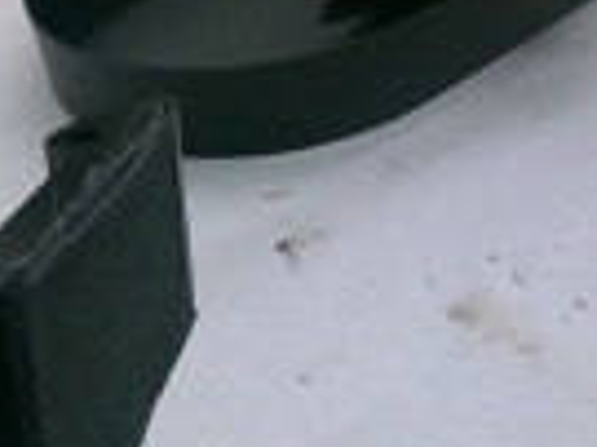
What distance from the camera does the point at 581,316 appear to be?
0.690 feet

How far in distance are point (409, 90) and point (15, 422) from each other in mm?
217

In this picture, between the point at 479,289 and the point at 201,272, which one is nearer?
the point at 479,289

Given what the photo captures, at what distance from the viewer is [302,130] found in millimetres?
273

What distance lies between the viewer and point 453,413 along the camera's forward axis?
19.7 centimetres

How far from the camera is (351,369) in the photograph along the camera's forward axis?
0.211 m

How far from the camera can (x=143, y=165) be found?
3.81 inches

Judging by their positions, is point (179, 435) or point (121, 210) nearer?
point (121, 210)

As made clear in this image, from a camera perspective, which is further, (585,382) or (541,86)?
(541,86)

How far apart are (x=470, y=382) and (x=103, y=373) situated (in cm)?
13.0

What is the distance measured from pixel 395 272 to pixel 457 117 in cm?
6.6

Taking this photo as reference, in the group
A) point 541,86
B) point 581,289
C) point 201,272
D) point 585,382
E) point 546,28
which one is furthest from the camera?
point 546,28

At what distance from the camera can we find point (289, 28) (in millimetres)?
331

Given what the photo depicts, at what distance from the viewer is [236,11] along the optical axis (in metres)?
0.347

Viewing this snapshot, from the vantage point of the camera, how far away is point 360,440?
196mm

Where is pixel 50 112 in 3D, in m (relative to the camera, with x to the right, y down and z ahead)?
(-0.077, -0.036, 0.315)

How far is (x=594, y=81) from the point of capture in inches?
11.04

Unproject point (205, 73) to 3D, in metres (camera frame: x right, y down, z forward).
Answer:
(-0.024, -0.040, 0.259)

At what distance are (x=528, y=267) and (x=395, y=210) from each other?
0.133 feet

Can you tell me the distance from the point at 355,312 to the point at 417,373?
0.080 feet

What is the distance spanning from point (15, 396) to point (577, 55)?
254mm

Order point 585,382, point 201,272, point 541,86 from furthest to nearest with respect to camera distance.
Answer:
point 541,86
point 201,272
point 585,382

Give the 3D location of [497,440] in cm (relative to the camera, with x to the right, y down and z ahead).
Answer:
(4.0, 4.3, 19.0)
